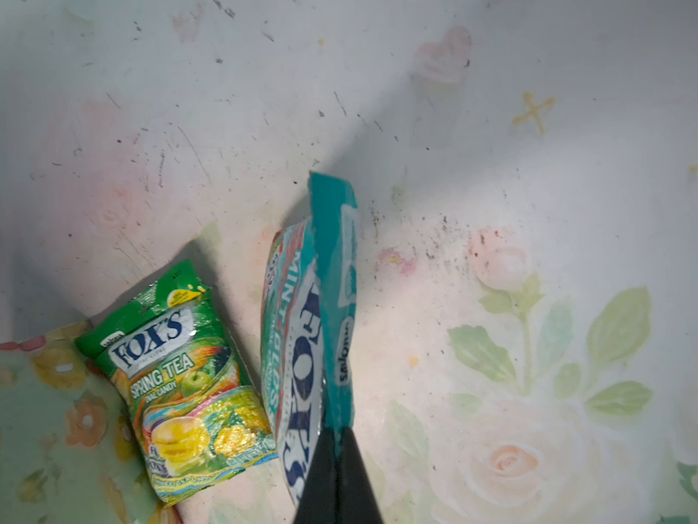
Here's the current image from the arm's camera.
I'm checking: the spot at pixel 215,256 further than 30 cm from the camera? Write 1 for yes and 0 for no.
0
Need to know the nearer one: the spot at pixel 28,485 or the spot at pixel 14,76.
spot at pixel 28,485
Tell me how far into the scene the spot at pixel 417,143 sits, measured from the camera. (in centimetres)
21.2
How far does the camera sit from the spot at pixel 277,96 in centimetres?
22.3
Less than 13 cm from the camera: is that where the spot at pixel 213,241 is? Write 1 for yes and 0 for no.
0
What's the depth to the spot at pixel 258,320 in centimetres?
23.4
